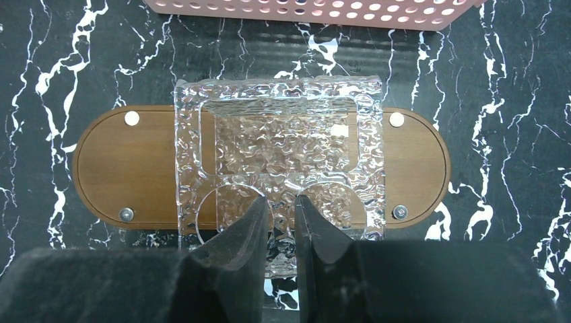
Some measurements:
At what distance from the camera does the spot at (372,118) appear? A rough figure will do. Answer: 15 centimetres from the camera.
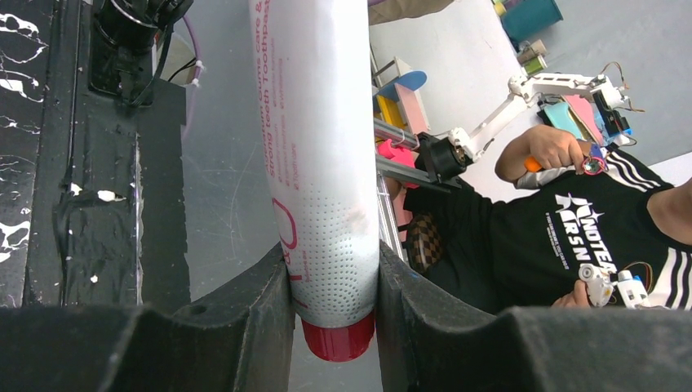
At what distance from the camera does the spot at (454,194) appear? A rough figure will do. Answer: 111 centimetres from the camera.
